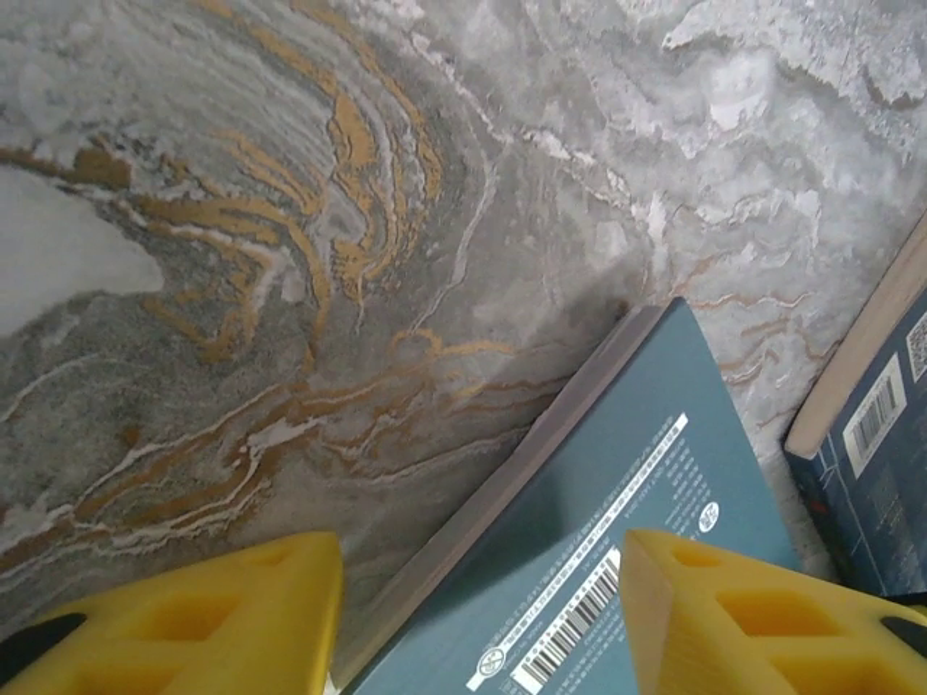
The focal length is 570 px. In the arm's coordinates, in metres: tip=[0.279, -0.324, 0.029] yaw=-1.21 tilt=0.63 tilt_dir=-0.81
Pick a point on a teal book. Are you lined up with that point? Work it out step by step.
Teal book: pixel (507, 607)
Where the gripper would land if lowered vertically: (478, 562)
Error right in the image ≈ 0.006 m
Error up in the image ≈ -0.010 m
Image right, in the arm's axes = (cos(yaw), sin(yaw)) = (cos(-1.21), sin(-1.21)) = (0.353, -0.936)
Image up, in the arm's axes = (-sin(yaw), cos(yaw)) = (0.936, 0.353)
Move = error right × image right + error up × image up = 0.006 × (0.353, -0.936) + (-0.010) × (0.936, 0.353) = (-0.007, -0.009) m
New position = tip + move = (0.279, -0.324) + (-0.007, -0.009) = (0.272, -0.333) m
Length of the move = √((-0.007)² + (-0.009)²) = 0.011 m
Lined up (within 0.02 m)? 0.011 < 0.02, so yes
